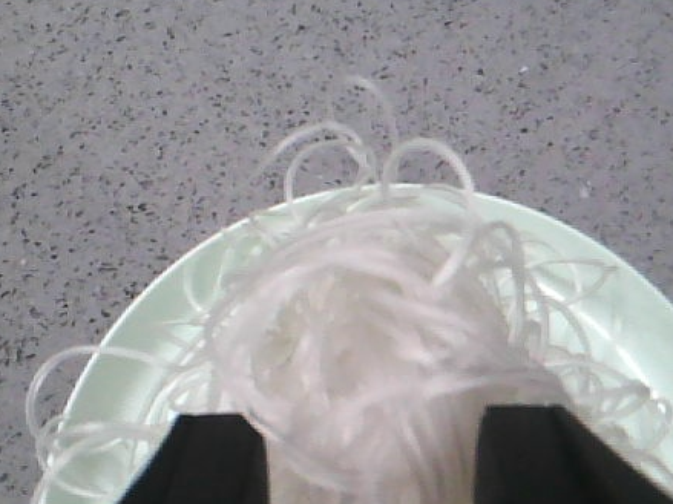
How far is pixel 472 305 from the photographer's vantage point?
6.36 inches

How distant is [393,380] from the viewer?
0.150 meters

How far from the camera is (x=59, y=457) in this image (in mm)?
194

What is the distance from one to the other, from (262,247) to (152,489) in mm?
135

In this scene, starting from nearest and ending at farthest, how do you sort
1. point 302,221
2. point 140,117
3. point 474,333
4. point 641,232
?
1. point 474,333
2. point 302,221
3. point 641,232
4. point 140,117

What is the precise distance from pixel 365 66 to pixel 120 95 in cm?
9.2

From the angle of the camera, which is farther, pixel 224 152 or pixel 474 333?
pixel 224 152

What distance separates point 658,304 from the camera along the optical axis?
21.5 cm

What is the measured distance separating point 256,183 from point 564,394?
0.142 m

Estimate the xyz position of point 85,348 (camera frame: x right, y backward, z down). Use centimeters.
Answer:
(-7.6, -23.0, 2.9)

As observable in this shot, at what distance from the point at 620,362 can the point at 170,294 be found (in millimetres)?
132

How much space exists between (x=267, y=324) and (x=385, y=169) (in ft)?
0.377

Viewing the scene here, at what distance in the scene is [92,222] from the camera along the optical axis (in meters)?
0.255

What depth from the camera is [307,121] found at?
0.276 meters

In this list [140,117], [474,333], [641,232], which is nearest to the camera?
[474,333]

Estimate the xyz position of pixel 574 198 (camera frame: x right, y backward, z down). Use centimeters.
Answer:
(8.1, -25.8, -1.8)

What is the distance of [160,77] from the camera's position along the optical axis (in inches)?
11.30

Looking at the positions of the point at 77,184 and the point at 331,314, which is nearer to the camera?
the point at 331,314

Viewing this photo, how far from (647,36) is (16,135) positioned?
0.241m

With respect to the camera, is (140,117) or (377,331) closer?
(377,331)

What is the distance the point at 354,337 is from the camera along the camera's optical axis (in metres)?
0.158

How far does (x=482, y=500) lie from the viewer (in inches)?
4.62

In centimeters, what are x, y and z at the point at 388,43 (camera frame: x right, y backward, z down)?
(2.0, -29.6, -8.1)
